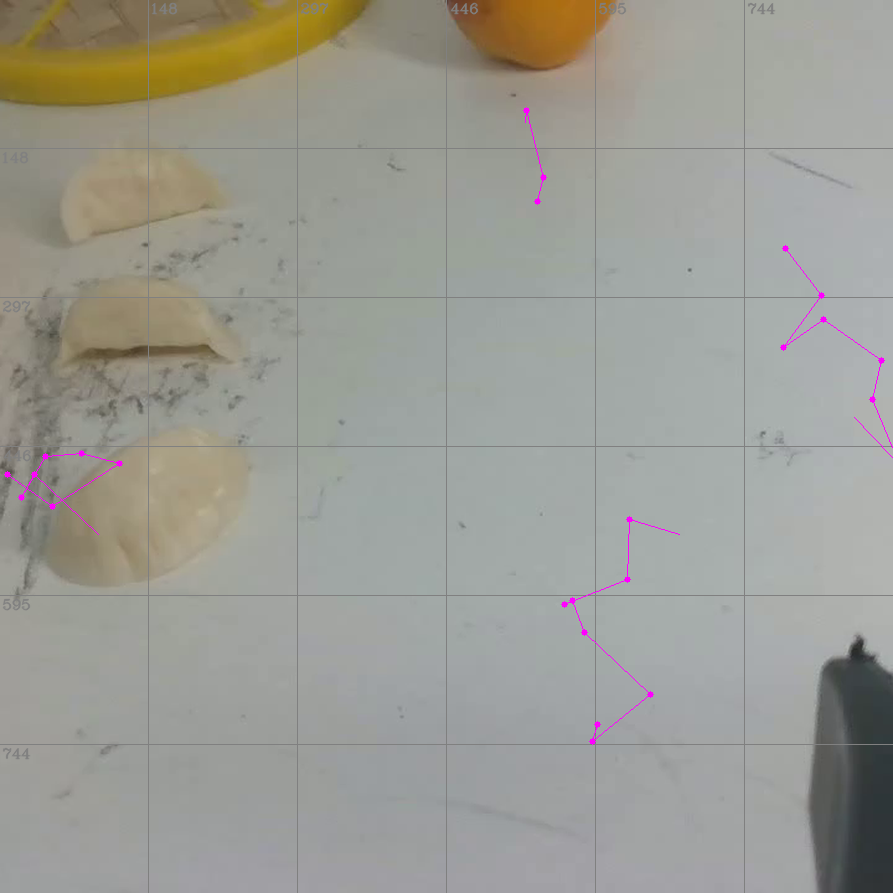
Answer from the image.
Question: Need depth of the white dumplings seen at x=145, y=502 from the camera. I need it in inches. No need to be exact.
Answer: 12

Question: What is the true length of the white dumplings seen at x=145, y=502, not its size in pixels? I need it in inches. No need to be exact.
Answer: 2

